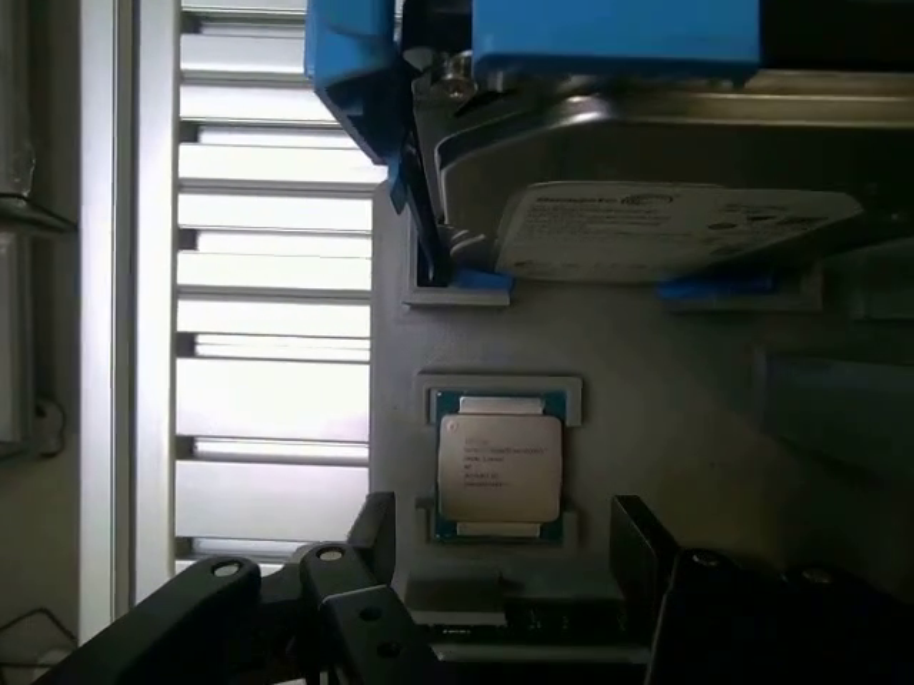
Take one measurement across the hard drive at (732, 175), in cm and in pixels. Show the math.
True size ≈ 6.3 cm
Edge pixels: (436, 188), (901, 168)
Apparent size = sqrt((901 - 436)^2 + (188 - 168)^2) = 465 px
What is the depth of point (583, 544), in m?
0.207
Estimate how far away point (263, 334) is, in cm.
21.4
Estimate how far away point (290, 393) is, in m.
0.214
